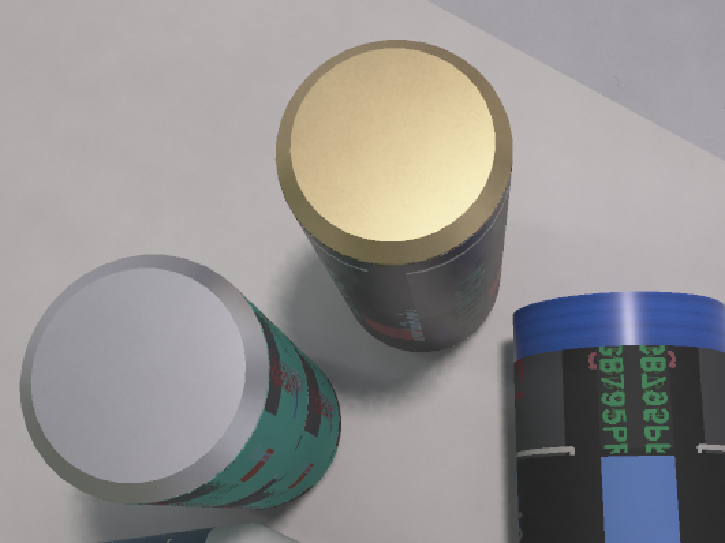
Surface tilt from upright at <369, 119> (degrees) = 90
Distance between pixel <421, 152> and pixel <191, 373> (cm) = 6.8
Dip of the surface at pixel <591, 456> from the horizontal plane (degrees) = 23
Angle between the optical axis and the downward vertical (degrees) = 14
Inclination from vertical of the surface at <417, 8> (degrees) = 90
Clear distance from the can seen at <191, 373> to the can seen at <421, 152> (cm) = 1.9
